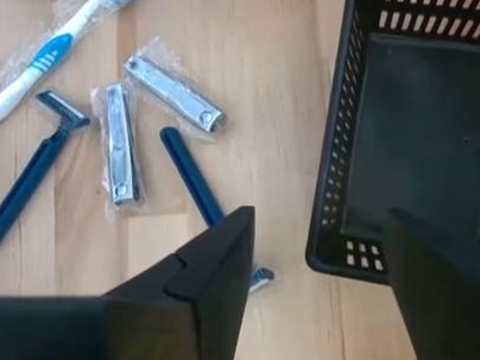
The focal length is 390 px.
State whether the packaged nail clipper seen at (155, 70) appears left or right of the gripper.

left

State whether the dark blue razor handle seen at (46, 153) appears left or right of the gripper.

left

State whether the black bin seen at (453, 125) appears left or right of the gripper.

right

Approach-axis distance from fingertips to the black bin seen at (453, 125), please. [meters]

0.127m

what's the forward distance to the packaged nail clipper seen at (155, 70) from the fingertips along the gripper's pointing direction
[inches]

6.3in

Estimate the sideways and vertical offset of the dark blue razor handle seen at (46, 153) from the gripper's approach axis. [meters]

left: 0.171m, down: 0.032m

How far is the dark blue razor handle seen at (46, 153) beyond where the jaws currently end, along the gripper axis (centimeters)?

14.0cm

